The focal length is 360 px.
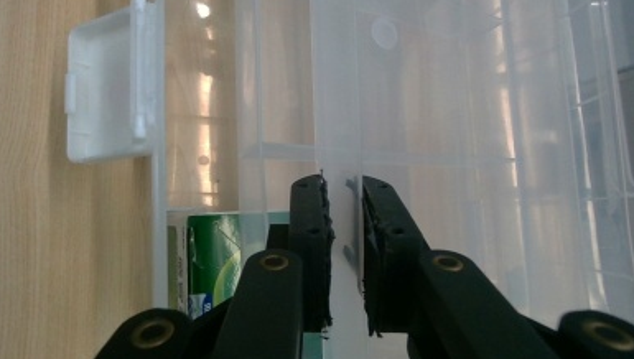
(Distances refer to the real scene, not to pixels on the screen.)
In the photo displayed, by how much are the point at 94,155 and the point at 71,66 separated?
4.8 cm

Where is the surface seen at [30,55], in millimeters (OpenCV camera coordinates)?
(-168, -73, 205)

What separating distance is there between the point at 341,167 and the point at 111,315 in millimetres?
189

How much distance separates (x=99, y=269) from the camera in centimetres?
21.0

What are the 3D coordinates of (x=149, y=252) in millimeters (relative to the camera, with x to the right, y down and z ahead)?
(-107, 47, 225)

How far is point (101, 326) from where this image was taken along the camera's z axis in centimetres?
20.7

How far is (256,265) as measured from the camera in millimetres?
69

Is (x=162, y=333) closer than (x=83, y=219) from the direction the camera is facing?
Yes

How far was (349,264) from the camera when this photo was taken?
0.09 meters

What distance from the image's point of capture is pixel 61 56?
0.698 feet

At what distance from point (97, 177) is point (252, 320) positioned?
204mm

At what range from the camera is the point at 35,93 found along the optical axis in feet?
0.67

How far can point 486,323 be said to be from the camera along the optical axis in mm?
53

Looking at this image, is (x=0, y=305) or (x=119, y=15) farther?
(x=0, y=305)

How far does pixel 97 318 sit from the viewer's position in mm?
206

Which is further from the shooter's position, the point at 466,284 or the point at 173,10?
the point at 173,10

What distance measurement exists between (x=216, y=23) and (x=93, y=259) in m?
0.18

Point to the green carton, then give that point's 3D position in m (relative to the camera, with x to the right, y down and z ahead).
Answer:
(216, 251), at (-0.048, 0.034, 0.170)
